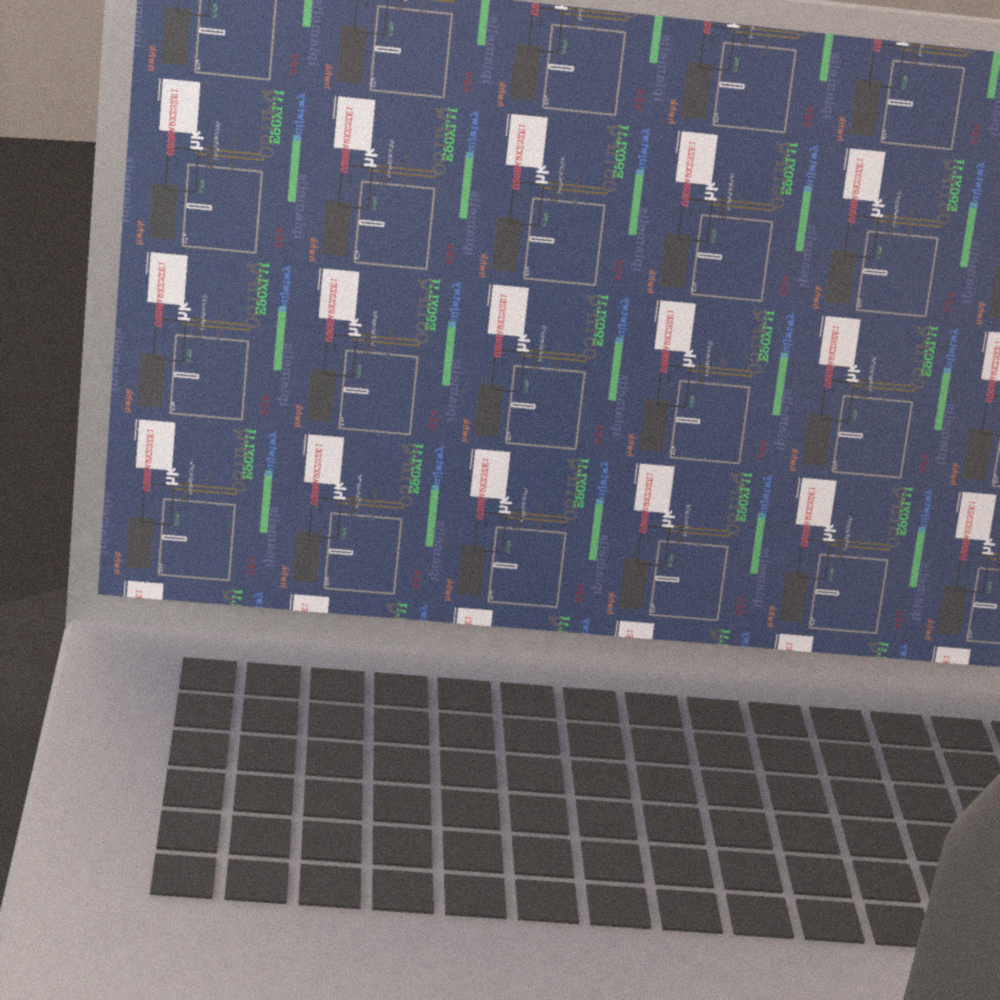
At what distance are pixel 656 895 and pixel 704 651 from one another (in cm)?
11.8

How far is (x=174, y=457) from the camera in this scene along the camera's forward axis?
0.694 m

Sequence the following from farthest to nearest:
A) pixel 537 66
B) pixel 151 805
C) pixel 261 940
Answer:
pixel 537 66
pixel 151 805
pixel 261 940

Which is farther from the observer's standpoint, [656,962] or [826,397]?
[826,397]

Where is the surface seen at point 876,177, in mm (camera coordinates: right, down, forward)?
(111, -95, 686)

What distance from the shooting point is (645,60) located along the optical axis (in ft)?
2.207

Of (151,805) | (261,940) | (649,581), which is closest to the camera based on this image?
(261,940)

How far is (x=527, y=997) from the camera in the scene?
579 mm

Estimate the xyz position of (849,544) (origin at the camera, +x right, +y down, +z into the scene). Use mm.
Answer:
(107, 14, 716)

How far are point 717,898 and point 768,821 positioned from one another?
41 millimetres

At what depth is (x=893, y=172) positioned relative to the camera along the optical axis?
686mm

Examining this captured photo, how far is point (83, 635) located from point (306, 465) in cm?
8.4

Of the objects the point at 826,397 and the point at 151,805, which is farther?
the point at 826,397

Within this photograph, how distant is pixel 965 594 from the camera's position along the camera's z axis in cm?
72.3

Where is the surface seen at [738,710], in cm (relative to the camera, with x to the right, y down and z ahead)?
(7.2, 6.4, 70.4)

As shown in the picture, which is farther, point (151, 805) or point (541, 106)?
point (541, 106)

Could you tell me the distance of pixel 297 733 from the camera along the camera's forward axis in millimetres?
667

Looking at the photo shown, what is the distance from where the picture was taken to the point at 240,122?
669 millimetres

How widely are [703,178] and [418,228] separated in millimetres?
85

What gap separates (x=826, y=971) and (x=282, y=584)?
0.678 ft

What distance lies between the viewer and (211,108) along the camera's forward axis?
668mm

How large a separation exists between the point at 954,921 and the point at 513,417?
372mm

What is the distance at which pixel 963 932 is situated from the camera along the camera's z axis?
1.112ft
